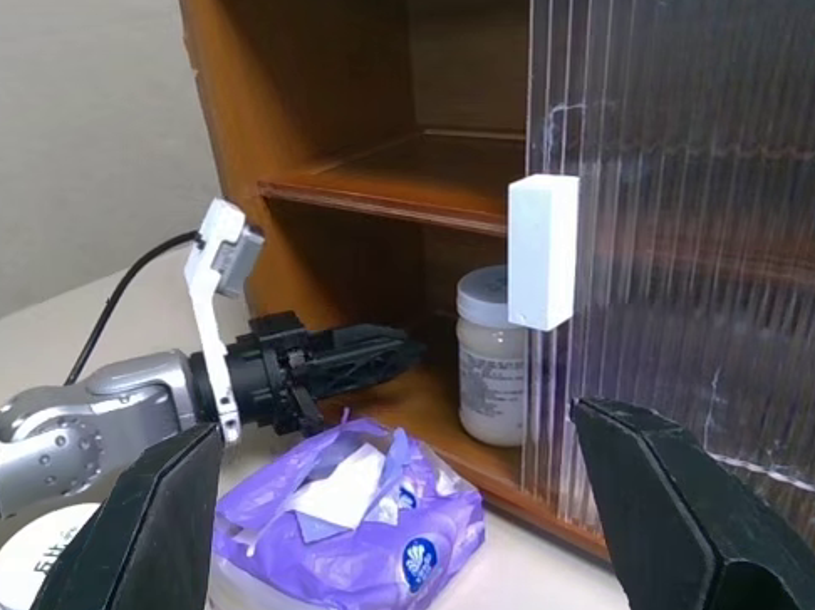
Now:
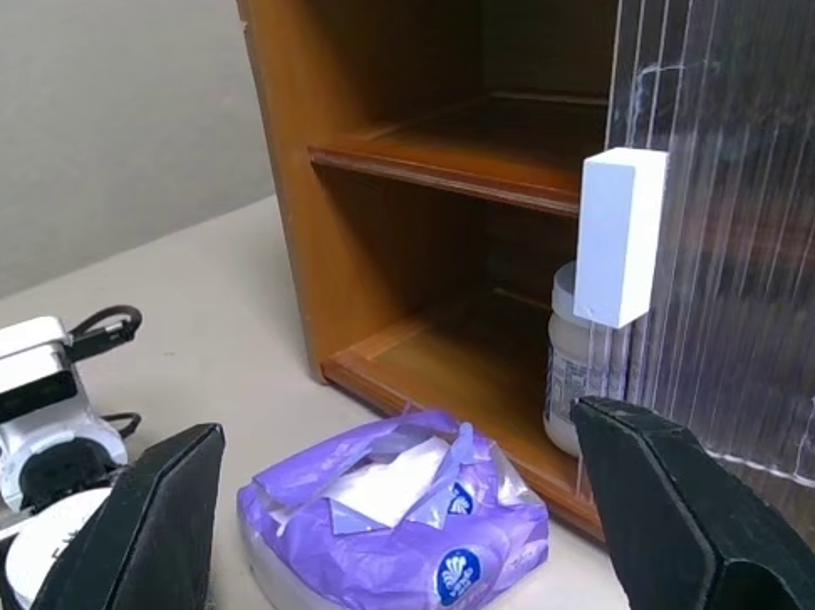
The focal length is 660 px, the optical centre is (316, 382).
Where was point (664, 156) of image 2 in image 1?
[576, 181]
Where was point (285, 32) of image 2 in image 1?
[232, 78]
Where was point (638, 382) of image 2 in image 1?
[567, 380]
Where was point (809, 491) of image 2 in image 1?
[716, 466]
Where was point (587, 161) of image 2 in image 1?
[512, 186]
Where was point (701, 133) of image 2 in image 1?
[604, 161]
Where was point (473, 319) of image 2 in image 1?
[415, 340]
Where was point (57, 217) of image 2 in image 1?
out of view
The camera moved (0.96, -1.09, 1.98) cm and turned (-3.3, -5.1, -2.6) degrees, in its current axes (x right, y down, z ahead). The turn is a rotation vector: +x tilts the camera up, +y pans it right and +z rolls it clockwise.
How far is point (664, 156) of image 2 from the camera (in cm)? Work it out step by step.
Same point in image 1: (576, 181)
Lens distortion: small
Without the rotation = (576, 181) rotated by (3.3, 5.1, 2.6) degrees = (663, 143)
Shift in y = 143 − 156 = -13 px
Pixels from centre = 143 − 382 = -239 px
Depth = (focal length × move down − pixels from centre × move ahead) / shift = (660 × (-1.09) − (-239) × 1.98) / (-13) = (-719.4 − (-473.22)) / (-13) = -246.18 / (-13) = 18.9 cm
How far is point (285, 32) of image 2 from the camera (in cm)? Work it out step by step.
Same point in image 1: (232, 78)
Lens distortion: small
Without the rotation = (232, 78) rotated by (3.3, 5.1, 2.6) degrees = (305, 31)
Shift in x = 305 − 285 = 20 px
Pixels from centre = 305 − 316 = -11 px
Depth = (focal length × move right − pixels from centre × move ahead) / shift = (660 × 0.96 − (-11) × 1.98) / 20 = (633.6 − (-21.78)) / 20 = 655.38 / 20 = 32.8 cm
